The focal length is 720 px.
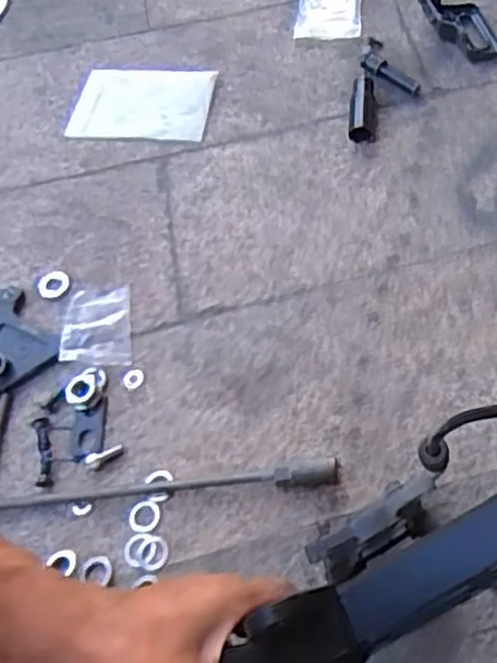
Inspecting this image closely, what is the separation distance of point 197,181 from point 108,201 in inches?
3.54

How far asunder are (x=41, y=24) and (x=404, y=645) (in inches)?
29.73

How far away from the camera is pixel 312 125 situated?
0.754 metres

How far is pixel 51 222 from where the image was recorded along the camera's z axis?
74.6cm

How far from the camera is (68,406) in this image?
657 mm

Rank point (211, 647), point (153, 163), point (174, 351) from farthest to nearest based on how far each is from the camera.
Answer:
1. point (153, 163)
2. point (174, 351)
3. point (211, 647)

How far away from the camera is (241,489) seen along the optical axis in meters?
0.613

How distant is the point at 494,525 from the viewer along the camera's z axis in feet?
1.117

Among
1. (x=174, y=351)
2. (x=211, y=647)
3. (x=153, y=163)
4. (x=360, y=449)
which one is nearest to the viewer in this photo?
(x=211, y=647)

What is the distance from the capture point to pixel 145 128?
783 millimetres

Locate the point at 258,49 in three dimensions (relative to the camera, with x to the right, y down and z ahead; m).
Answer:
(0.010, -0.326, 0.802)

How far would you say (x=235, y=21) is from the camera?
82.9 centimetres

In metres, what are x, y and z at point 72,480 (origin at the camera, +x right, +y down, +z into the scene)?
(-0.133, 0.111, 0.636)

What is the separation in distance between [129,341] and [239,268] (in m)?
0.116

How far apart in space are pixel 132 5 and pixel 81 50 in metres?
0.085

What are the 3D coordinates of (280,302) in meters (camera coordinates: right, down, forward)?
(0.031, -0.030, 0.674)

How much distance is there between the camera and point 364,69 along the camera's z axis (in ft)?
2.487

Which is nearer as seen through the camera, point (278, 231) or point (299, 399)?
point (299, 399)

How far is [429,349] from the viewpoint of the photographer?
0.623 metres

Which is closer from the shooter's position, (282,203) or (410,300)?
(410,300)

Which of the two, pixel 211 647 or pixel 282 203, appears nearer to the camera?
pixel 211 647

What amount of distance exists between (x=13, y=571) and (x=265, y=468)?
9.84 inches

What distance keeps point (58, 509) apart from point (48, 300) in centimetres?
18.7
